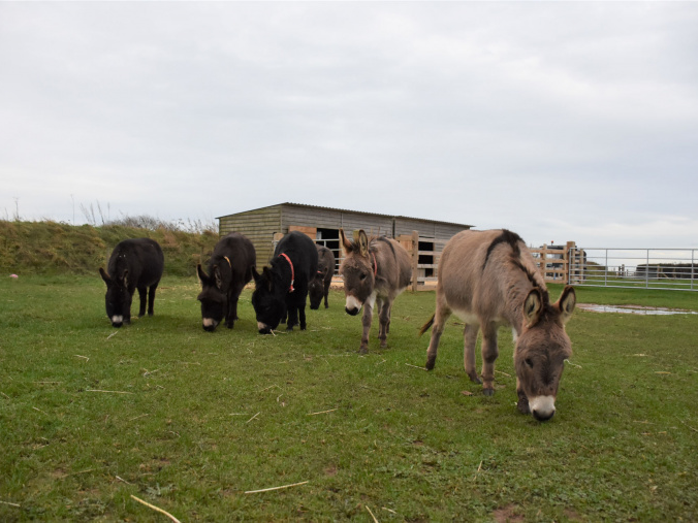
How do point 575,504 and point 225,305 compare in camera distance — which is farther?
point 225,305

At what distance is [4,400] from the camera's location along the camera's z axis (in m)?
3.97

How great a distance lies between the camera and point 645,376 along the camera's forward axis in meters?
5.70

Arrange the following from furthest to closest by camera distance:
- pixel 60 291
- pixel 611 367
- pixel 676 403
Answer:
pixel 60 291, pixel 611 367, pixel 676 403

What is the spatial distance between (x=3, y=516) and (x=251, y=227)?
24.1 m

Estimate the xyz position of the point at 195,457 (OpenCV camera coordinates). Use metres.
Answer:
(-1.12, 1.44, 3.07)

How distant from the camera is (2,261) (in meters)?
18.6

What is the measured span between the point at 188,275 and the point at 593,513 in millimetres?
22952

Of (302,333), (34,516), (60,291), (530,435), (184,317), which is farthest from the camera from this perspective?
(60,291)

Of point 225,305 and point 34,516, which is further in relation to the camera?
point 225,305

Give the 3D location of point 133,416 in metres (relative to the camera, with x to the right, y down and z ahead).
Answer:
(-1.95, 1.40, 3.80)

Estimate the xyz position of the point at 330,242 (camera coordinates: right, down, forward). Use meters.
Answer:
(-1.18, -1.19, 27.26)

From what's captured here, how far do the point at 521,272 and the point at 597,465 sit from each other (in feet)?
6.04

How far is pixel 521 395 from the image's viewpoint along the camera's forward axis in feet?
14.1

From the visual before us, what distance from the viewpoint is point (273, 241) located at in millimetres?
23460

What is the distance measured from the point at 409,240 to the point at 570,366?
43.2 ft

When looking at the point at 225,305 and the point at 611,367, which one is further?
the point at 225,305

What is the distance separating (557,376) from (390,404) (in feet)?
5.32

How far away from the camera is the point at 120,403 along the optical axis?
4.07 metres

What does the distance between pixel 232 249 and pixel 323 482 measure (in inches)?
272

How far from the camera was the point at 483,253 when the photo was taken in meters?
5.01

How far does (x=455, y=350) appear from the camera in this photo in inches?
284

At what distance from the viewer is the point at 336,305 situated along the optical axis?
1336cm
